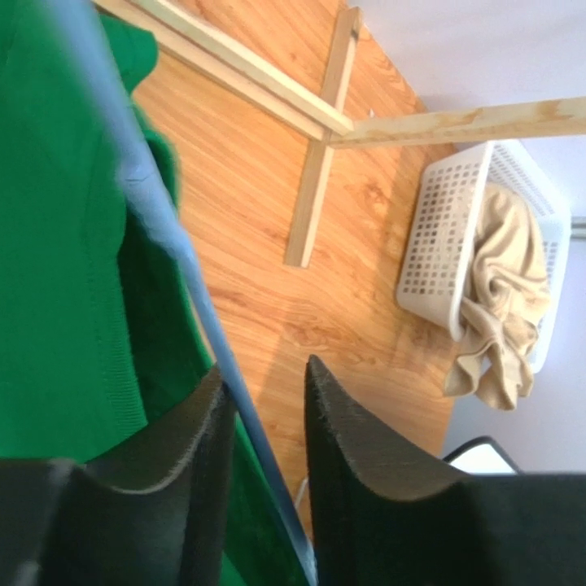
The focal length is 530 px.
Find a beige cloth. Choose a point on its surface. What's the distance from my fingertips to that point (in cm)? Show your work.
Where the fingertips would meet: pixel (270, 365), depth ≈ 14.9 cm
Beige cloth: pixel (506, 287), depth ≈ 65.2 cm
Forward = object depth − fingertip depth = 65.2 − 14.9 = 50.3 cm
Right of the fingertips ≈ 29.0 cm
Down from the fingertips ≈ -3.2 cm
Straight-line distance = √(forward² + right² + down²) = √(50.3² + 29.0² + (-3.2)²) = 58.1 cm
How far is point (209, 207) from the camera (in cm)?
45.8
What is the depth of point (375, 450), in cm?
8.2
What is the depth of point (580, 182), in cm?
74.5
